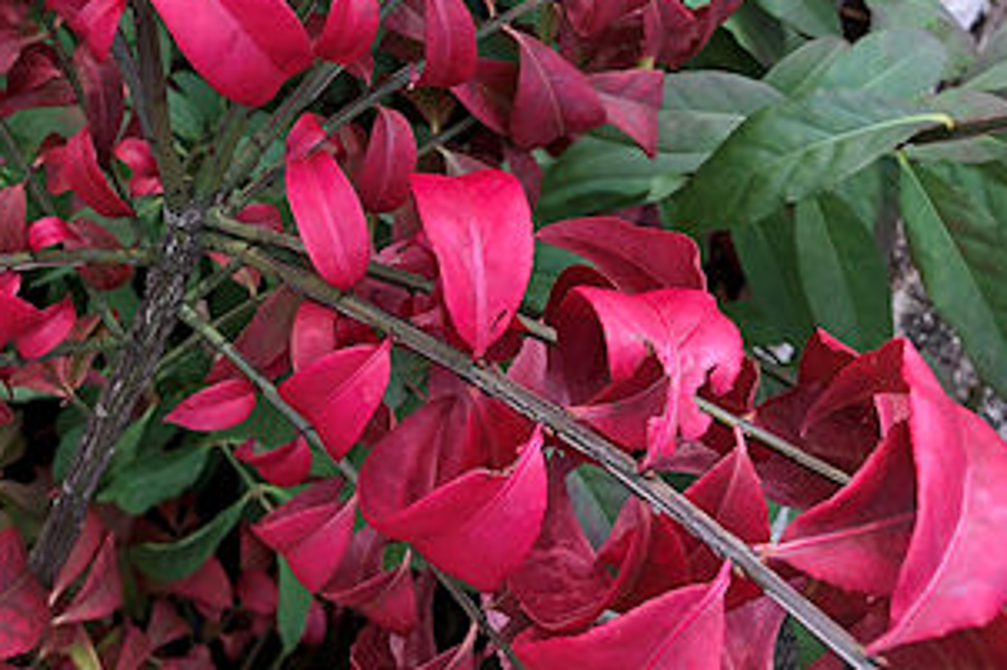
* **the green leaf seen at x=791, y=155 span:** 7.2 cm
* **the green leaf seen at x=791, y=155 measured width:** 2.5 cm
* **sensor-to-green leaf seen at x=791, y=155 distance:** 57.3 cm
